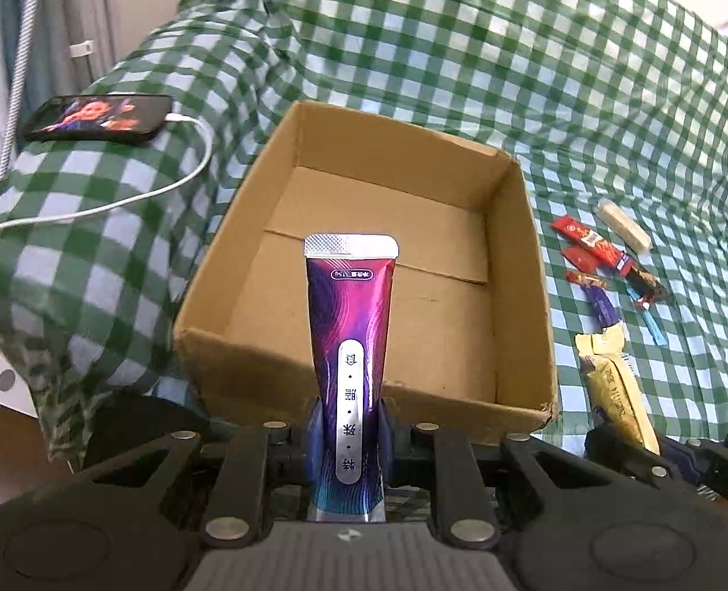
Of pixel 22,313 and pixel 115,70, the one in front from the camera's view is pixel 22,313.
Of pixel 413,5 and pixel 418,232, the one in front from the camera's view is pixel 418,232.
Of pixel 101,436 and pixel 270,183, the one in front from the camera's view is pixel 101,436.
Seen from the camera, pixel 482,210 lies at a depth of 0.540 metres.
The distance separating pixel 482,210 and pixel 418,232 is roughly 0.108 metres.
